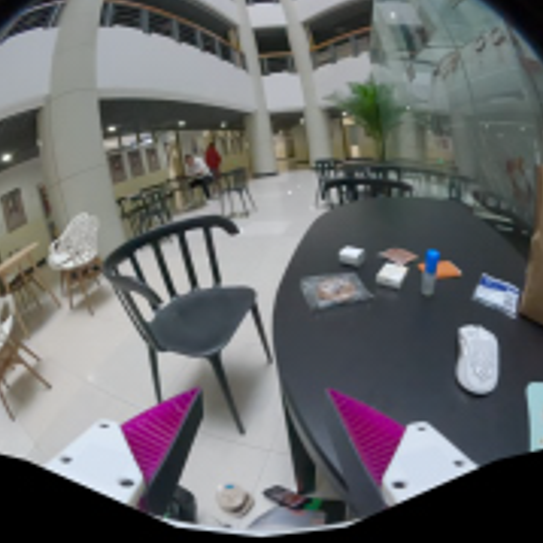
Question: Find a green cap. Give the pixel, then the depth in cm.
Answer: Not in the image

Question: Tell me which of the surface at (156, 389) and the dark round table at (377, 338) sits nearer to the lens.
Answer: dark round table at (377, 338)

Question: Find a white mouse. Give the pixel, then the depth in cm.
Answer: (477, 359), 23.9 cm

